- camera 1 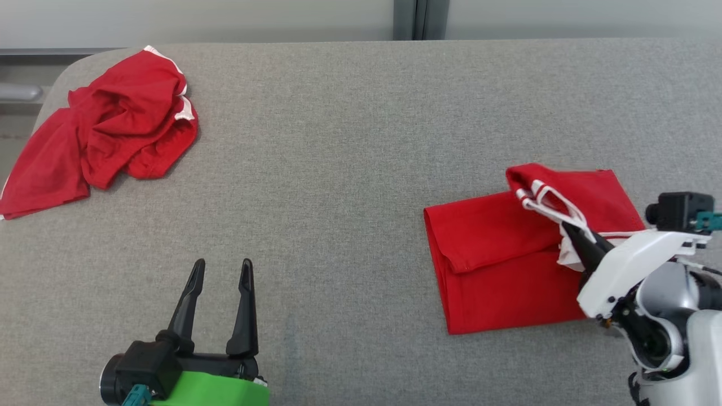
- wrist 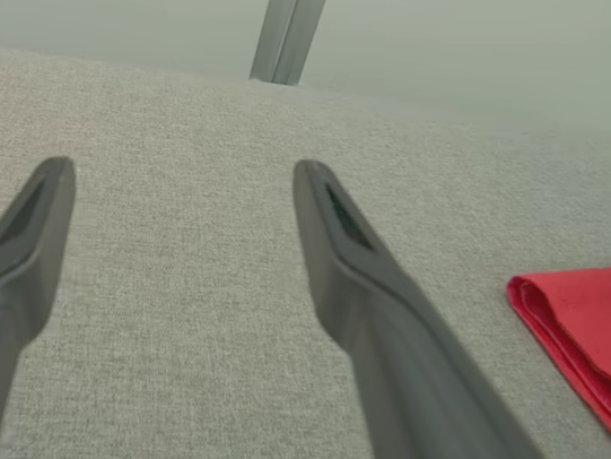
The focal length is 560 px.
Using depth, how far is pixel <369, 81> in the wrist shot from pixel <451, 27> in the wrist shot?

Straight line: 13.0 centimetres.

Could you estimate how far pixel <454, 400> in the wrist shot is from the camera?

Estimated at 7.1 centimetres.

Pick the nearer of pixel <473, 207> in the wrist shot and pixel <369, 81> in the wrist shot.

It's pixel <473, 207> in the wrist shot.

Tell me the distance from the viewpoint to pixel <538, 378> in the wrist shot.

28.7 centimetres from the camera.

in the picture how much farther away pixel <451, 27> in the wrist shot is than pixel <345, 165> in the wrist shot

It's 43.1 centimetres farther away.

